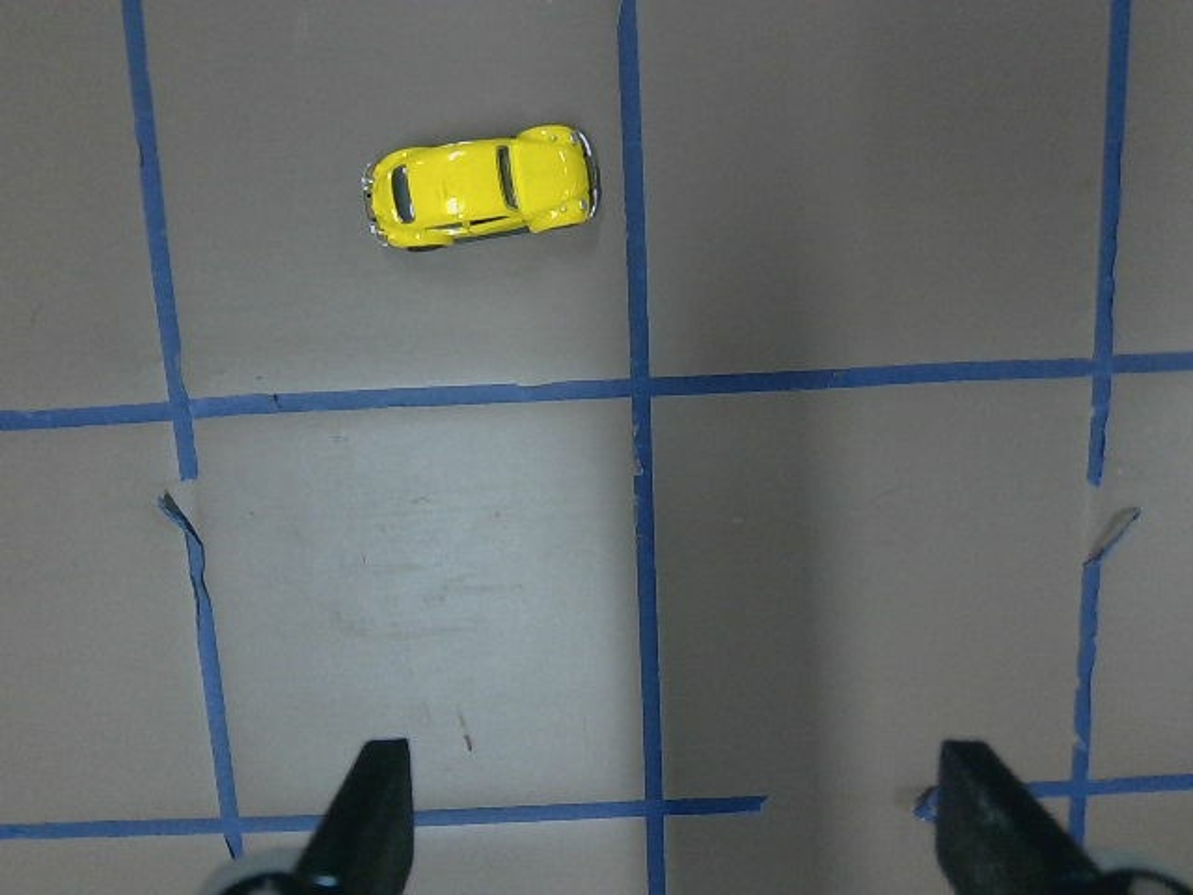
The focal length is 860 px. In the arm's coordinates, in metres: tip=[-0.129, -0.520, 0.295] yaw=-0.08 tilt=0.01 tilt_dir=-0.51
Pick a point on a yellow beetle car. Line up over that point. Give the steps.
Yellow beetle car: pixel (433, 196)
Where the gripper would land: (624, 492)
Offset right in the picture ≈ -0.088 m
Offset up in the picture ≈ 0.148 m
Picture right, in the arm's axes = (cos(yaw), sin(yaw)) = (cos(-0.08), sin(-0.08)) = (0.997, -0.080)
Picture up, in the arm's axes = (-sin(yaw), cos(yaw)) = (0.080, 0.997)
Move = offset right × picture right + offset up × picture up = -0.088 × (0.997, -0.080) + 0.148 × (0.080, 0.997) = (-0.076, 0.155) m
Goal = tip + move = (-0.129, -0.520) + (-0.076, 0.155) = (-0.205, -0.365) m
Length of the move = √((-0.076)² + 0.155²) = 0.173 m
Lined up to begin with (within 0.02 m)? 0.173 ≥ 0.02, so no
